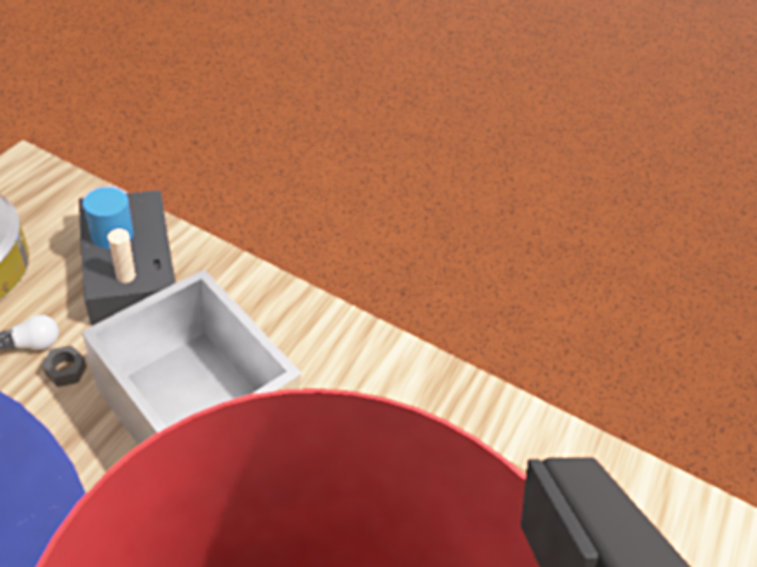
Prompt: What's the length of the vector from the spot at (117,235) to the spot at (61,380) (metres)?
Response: 0.083

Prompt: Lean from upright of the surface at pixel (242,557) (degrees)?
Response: 2

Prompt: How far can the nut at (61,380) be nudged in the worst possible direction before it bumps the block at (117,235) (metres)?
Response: 0.021

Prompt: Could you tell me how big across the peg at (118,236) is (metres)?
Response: 0.010

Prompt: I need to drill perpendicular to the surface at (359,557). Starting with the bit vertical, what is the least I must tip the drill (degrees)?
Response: 88

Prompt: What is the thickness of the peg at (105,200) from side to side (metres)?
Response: 0.024

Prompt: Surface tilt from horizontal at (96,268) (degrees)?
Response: 0

